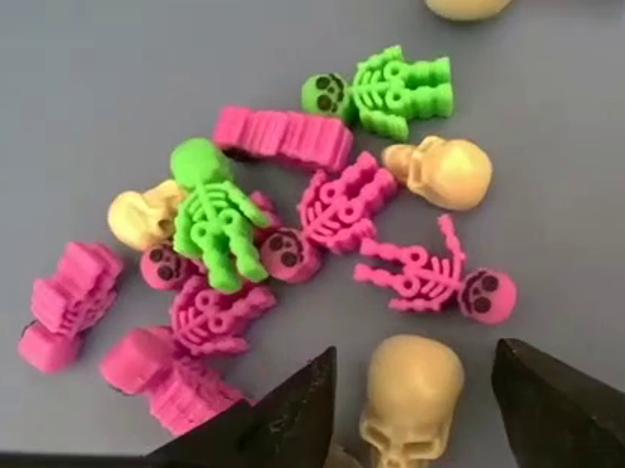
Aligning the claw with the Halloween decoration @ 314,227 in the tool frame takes 0.021m to the left and 0.029m up.
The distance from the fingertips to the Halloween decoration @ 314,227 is 0.037m.
